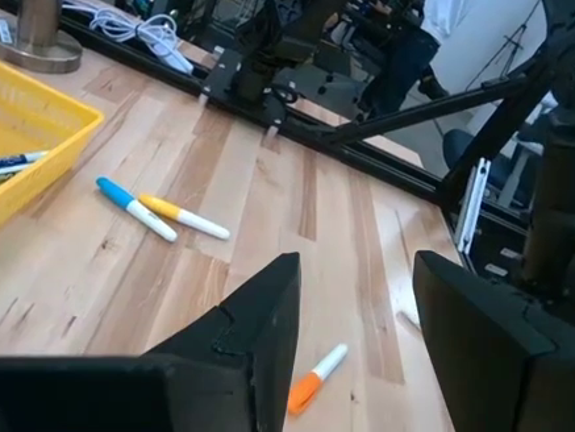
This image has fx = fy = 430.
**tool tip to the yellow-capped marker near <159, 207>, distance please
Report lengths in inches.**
12.6

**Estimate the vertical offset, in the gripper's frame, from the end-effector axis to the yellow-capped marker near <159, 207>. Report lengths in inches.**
3.3 down

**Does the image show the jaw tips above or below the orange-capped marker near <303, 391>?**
above

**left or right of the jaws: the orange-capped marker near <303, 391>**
left

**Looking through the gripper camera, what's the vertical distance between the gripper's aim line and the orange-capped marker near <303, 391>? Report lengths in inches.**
7.4 down

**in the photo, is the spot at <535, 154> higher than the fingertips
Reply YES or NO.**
YES

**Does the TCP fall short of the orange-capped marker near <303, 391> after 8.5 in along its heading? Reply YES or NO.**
NO

